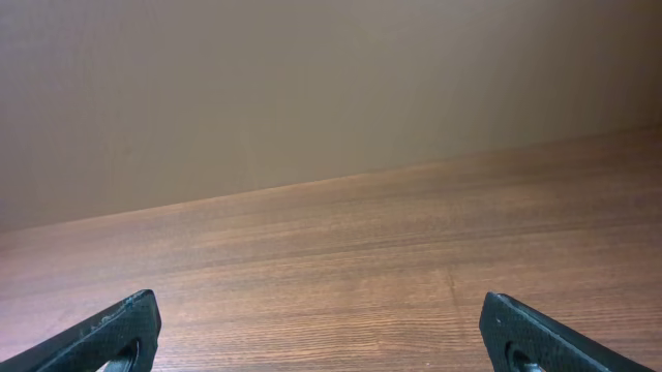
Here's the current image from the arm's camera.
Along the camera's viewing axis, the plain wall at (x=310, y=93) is 56 cm out.
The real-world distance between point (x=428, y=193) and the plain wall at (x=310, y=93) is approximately 25 cm.
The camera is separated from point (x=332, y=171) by 62 cm.
